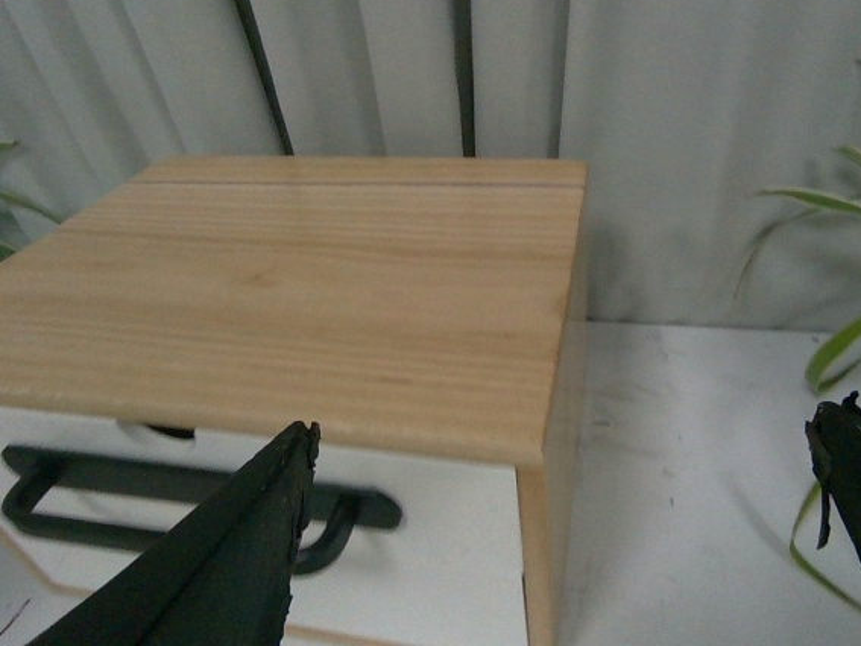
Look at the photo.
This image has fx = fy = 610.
Query: Move the jaws to point at the handle near 91,487: how far each way?
Result: left: 7.9 inches / down: 6.3 inches
Query: How far must the jaws travel forward to reach the level of the handle near 91,487?
Result: 5.0 inches
